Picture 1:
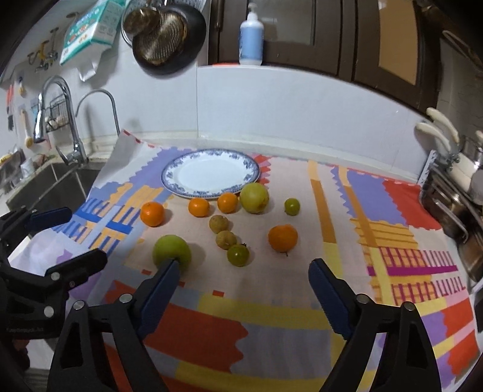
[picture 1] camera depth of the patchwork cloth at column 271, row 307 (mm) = 188
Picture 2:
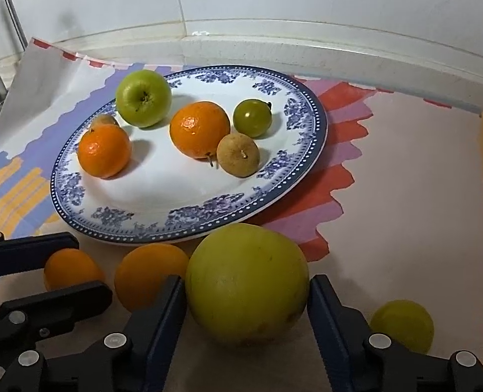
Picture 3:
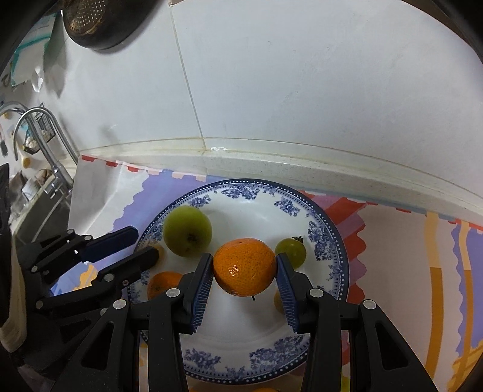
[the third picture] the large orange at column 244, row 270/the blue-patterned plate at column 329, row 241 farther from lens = blue-patterned plate
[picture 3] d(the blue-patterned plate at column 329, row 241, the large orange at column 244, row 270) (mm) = 102
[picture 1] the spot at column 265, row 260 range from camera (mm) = 241
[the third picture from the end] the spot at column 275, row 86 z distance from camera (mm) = 375
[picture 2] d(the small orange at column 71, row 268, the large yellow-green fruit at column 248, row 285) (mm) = 92
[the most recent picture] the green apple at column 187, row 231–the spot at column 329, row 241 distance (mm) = 132
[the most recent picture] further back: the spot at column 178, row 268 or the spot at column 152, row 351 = spot at column 178, row 268
